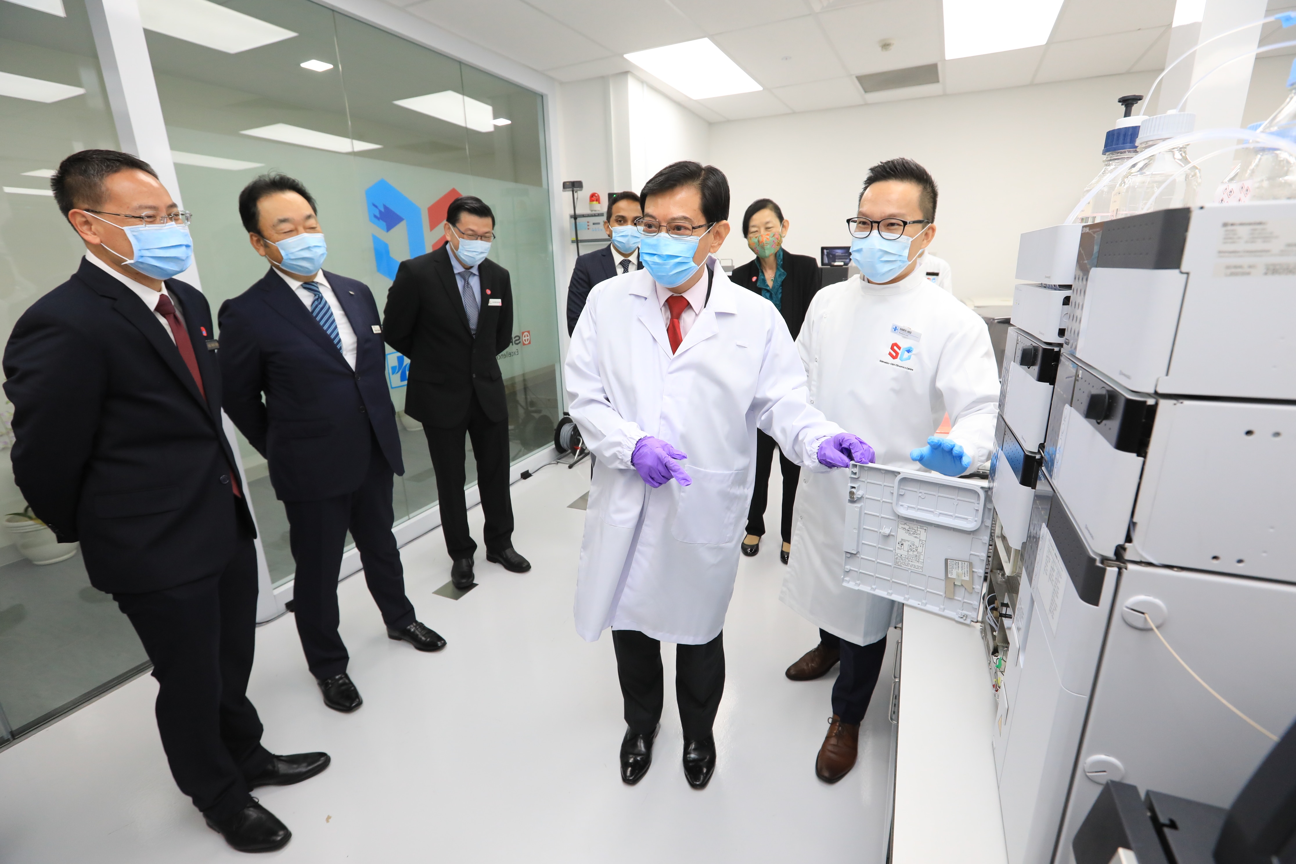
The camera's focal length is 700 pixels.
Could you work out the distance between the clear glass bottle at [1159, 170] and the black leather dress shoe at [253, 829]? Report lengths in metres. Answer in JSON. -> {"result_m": 2.31}
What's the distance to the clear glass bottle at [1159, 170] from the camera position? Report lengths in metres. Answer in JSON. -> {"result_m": 1.39}
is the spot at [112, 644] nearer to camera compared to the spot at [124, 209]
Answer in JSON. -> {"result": false}
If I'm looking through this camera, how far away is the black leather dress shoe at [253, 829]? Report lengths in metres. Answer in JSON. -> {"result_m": 1.48}
